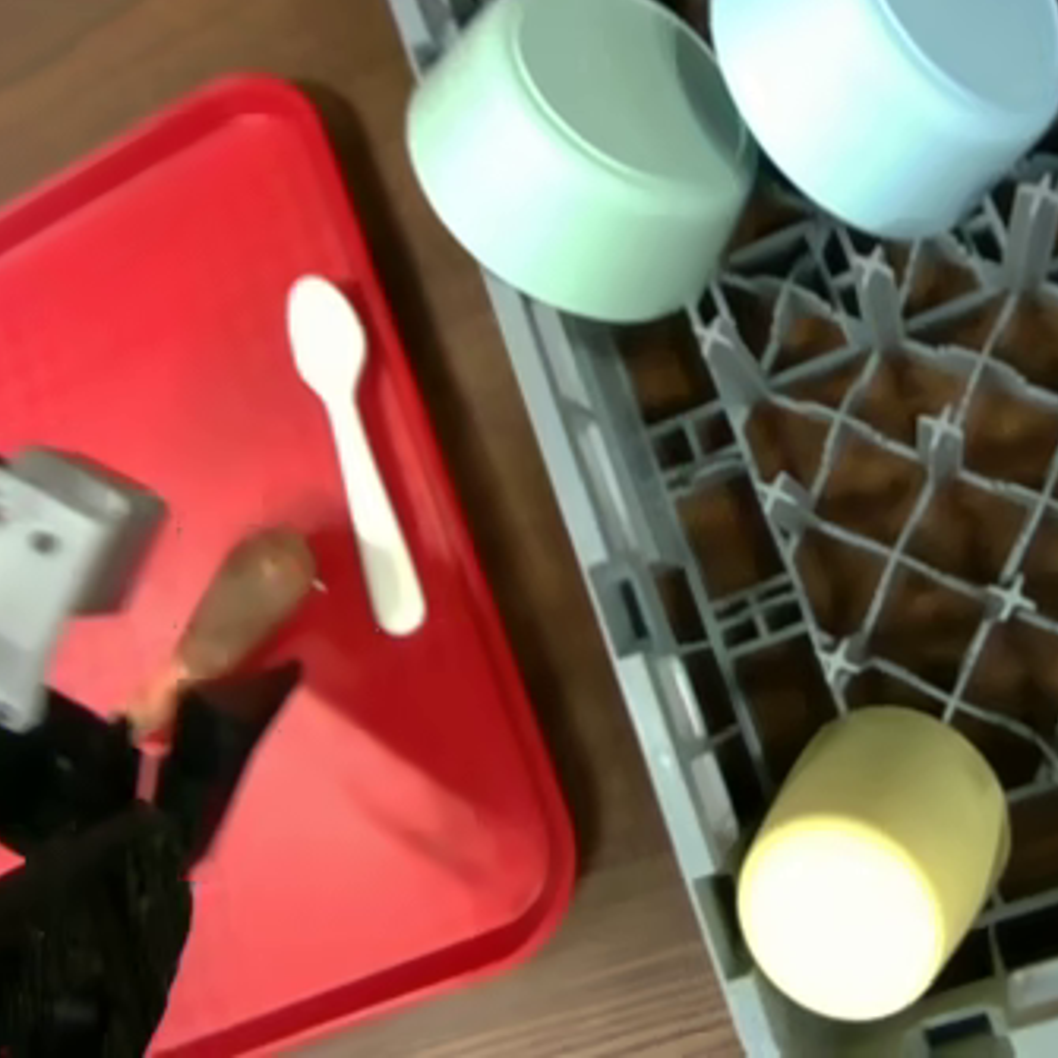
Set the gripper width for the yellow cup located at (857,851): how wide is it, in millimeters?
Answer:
about 65 millimeters
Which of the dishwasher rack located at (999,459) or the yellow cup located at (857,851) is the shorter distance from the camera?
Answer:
the yellow cup
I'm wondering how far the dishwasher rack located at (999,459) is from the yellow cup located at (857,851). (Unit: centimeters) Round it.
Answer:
about 16 centimeters
